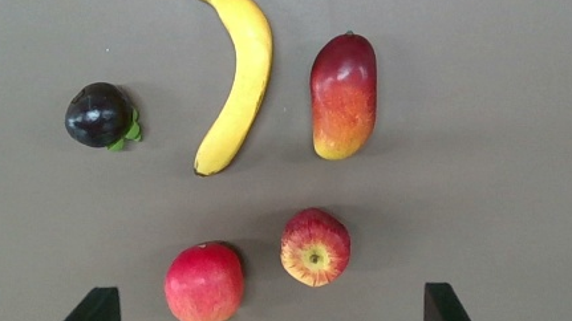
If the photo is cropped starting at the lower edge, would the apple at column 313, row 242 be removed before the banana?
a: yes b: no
a
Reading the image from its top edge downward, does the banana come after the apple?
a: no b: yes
a
